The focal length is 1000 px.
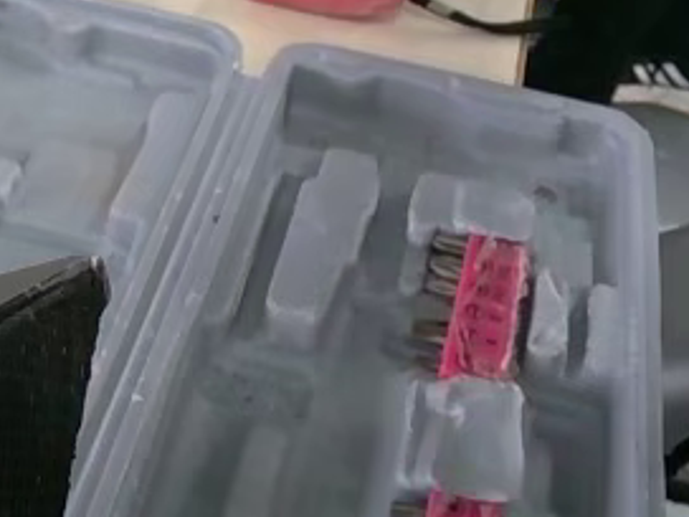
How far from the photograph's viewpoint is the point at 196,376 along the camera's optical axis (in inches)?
9.48

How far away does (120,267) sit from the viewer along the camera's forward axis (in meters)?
0.265

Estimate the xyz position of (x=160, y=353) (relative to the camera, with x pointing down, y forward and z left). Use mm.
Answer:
(22, 235, 43)

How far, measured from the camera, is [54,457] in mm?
87

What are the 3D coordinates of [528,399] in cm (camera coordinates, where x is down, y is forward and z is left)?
(3.5, 25.5, -4.6)

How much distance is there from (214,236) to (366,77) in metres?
0.080

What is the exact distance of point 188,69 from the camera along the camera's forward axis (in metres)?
0.314

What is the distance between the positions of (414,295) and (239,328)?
0.049 meters

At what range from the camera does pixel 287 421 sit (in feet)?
0.794

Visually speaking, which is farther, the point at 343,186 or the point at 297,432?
the point at 343,186

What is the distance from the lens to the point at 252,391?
245 mm

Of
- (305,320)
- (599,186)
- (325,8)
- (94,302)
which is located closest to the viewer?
(94,302)

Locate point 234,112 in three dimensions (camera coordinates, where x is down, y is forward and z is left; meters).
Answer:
(-0.043, 0.294, 0.033)

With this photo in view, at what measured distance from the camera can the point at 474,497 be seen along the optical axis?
0.226m

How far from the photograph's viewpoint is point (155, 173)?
11.03 inches

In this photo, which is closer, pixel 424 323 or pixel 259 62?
pixel 424 323

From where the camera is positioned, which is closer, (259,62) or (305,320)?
(305,320)

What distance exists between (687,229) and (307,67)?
0.196m

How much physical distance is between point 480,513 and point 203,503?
6.1 centimetres

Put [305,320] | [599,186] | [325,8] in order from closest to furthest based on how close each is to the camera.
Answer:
1. [305,320]
2. [599,186]
3. [325,8]

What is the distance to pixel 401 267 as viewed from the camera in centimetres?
27.6

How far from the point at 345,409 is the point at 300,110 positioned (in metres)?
0.102
